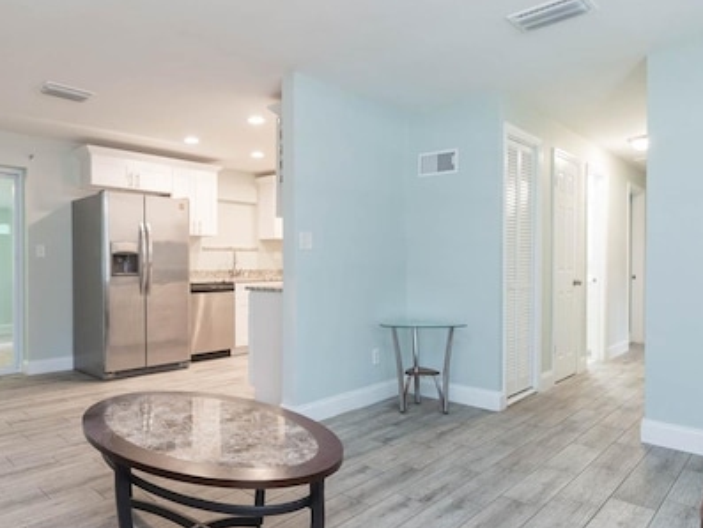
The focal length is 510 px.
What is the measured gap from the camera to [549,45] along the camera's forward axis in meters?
3.22

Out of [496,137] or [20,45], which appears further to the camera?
[496,137]

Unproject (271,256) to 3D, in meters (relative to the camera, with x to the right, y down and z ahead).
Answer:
(-1.19, -0.12, 7.37)

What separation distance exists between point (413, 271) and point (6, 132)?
415 centimetres

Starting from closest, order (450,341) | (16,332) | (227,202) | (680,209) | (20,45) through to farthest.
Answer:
1. (20,45)
2. (680,209)
3. (450,341)
4. (16,332)
5. (227,202)

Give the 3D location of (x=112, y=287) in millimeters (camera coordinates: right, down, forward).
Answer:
(-2342, 232, 4721)

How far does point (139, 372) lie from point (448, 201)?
3.42 metres

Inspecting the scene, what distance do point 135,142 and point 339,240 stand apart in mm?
2791

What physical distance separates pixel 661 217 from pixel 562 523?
6.56 ft

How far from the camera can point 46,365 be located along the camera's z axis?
4.94 meters

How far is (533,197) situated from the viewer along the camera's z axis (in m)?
4.64

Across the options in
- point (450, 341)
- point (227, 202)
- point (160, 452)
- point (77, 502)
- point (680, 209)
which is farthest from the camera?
point (227, 202)

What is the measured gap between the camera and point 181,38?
285 cm

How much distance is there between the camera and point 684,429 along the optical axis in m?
3.37

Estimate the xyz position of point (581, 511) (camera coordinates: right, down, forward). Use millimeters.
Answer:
(1045, 1146, 2527)

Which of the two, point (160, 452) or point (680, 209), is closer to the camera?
point (160, 452)

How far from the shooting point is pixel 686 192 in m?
3.36

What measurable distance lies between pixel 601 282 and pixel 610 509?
4196 millimetres

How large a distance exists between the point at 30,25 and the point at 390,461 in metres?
3.16

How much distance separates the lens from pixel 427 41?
3.12 m

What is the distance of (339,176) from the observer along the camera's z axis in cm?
392

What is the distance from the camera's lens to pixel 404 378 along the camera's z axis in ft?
14.6

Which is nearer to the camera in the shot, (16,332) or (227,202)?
(16,332)
